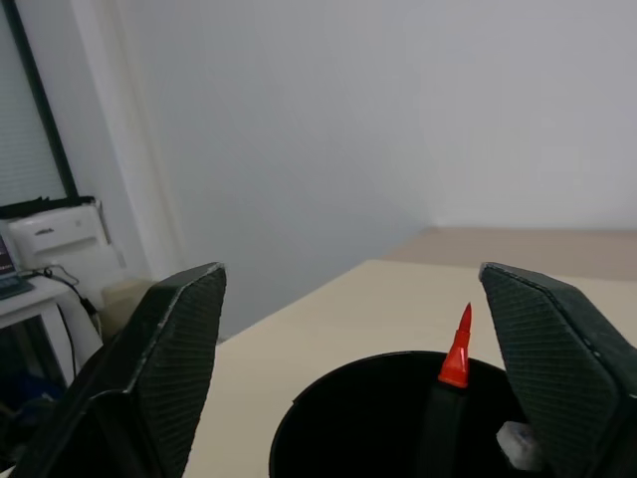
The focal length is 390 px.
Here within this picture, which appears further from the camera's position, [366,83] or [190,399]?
[366,83]

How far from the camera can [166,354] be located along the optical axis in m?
0.07

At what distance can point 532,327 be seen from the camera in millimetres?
77

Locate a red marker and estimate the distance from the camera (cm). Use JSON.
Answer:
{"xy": [457, 355], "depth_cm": 15.4}

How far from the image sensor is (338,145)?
0.83 meters

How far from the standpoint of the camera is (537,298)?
0.08 m

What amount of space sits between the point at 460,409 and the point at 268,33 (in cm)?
87.8

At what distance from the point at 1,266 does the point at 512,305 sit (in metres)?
1.32

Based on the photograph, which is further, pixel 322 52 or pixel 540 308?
pixel 322 52

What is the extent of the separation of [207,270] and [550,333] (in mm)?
72

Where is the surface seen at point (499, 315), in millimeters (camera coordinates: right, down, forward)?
(43, 18, 94)

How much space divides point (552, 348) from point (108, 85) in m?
1.36

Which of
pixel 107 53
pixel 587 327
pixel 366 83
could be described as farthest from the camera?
pixel 107 53

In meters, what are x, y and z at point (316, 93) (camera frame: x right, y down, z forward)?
(-0.006, -0.310, 0.823)

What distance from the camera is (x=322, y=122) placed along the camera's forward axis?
2.739 ft

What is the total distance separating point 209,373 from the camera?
0.09m

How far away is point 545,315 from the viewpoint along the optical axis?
0.07 m

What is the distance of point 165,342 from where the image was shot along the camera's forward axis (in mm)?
66
